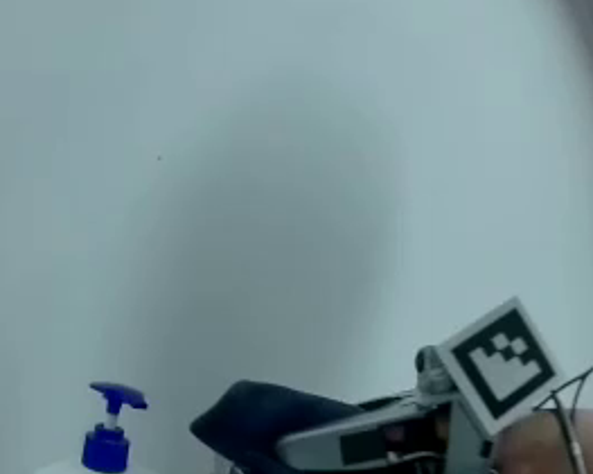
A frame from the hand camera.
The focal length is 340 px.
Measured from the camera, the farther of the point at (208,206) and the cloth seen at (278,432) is the point at (208,206).
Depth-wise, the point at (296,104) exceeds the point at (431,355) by 0.182 m.
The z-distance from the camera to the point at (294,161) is 0.388 m.
